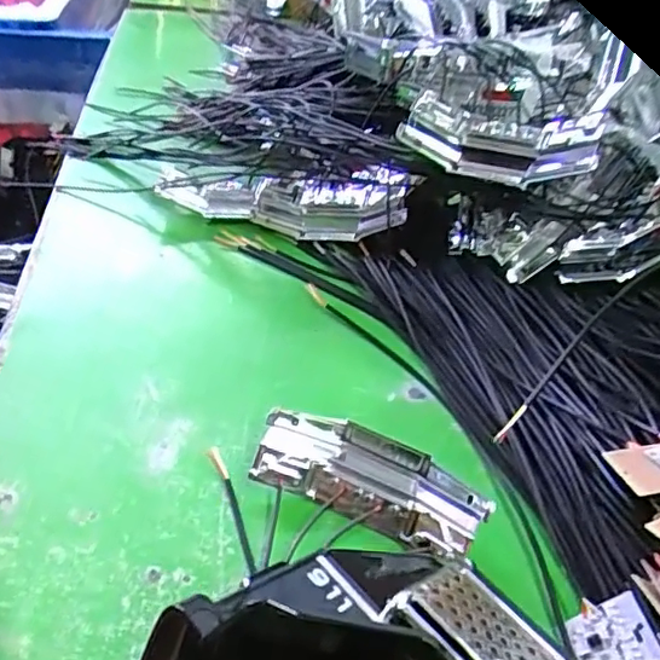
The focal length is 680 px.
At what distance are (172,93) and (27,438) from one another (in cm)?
38.0

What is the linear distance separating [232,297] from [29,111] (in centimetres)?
56.7

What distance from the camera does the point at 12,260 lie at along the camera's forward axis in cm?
60.2

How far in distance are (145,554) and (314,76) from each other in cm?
35.4

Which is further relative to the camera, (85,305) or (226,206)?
(226,206)

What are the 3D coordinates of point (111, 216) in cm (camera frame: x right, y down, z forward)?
(-14.4, -7.5, 45.2)

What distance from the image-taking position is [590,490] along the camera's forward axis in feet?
0.966

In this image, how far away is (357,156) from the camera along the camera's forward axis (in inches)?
16.80

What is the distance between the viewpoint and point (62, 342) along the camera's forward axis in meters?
0.369

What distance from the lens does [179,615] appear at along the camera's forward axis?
127 mm

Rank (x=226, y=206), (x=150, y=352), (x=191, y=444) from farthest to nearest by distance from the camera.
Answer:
(x=226, y=206) → (x=150, y=352) → (x=191, y=444)

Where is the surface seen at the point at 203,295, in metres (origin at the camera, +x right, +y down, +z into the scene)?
(-0.075, -0.021, 0.406)

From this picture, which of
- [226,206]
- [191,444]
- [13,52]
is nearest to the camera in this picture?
[191,444]

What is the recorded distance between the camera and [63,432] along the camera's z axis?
1.045ft

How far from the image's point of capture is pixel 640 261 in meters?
0.374

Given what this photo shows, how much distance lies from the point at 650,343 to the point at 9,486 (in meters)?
0.300

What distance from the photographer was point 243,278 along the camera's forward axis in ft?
1.369

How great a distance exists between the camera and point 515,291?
38.7 cm

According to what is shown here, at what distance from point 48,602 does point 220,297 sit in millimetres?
196

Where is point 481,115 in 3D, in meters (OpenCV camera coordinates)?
(0.083, -0.118, 0.375)

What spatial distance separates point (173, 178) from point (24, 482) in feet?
0.771

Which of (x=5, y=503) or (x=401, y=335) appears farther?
(x=401, y=335)

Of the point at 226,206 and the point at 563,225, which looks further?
the point at 226,206
